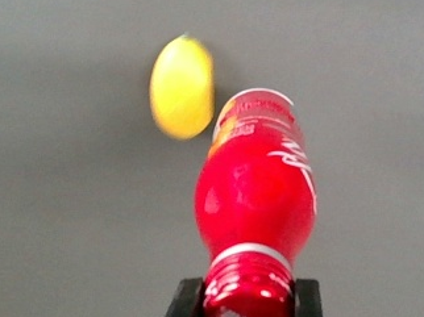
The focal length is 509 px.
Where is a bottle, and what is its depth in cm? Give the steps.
Pixel: (253, 194)
Opposite edges: (197, 229), (314, 220)
Apparent size = sqrt((314 - 197)**2 + (229 - 220)**2) = 117 px
Actual size ~ 4.2 cm
Depth = focal length * actual size / apparent size = 509 * 4.2 / 117 = 18.3 cm
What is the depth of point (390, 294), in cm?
51.5
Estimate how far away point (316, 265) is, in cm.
50.3
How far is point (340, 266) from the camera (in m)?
0.505
